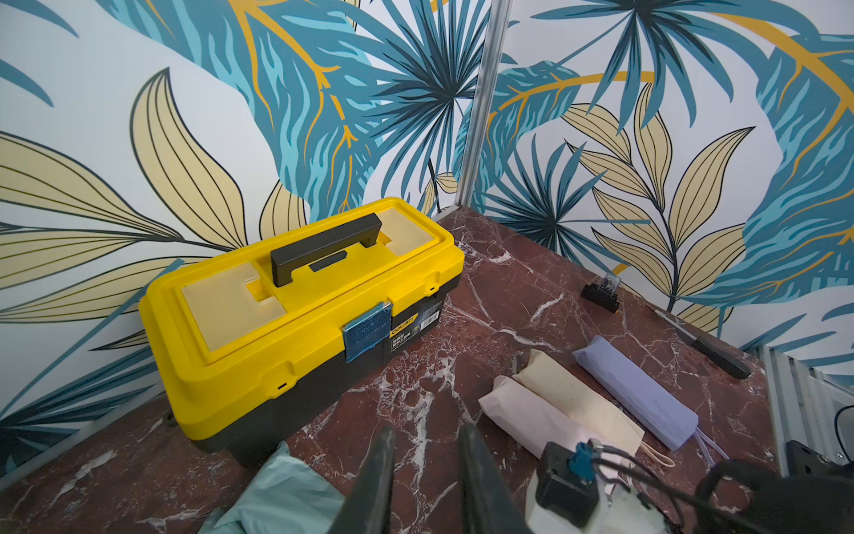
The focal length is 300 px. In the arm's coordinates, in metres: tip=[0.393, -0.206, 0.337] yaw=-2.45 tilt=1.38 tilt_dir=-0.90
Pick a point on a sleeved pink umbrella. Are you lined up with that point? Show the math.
Sleeved pink umbrella: at (532, 416)
Going straight down, the gripper lands: below the picture
Gap right in the picture ≈ 0.176 m
Gap up in the picture ≈ 0.156 m
Picture right, in the arm's axes = (cos(yaw), sin(yaw)) = (cos(-2.45), sin(-2.45)) = (-0.770, -0.638)
Picture up, in the arm's axes = (-sin(yaw), cos(yaw)) = (0.638, -0.770)
Move = gap right × picture right + gap up × picture up = 0.176 × (-0.770, -0.638) + 0.156 × (0.638, -0.770) = (-0.036, -0.232) m
Target = tip + move = (0.393, -0.206) + (-0.036, -0.232) = (0.357, -0.438) m
Length of the move = √((-0.036)² + (-0.232)²) = 0.235 m
Lined up (within 0.02 m)? 0.235 ≥ 0.02, so no
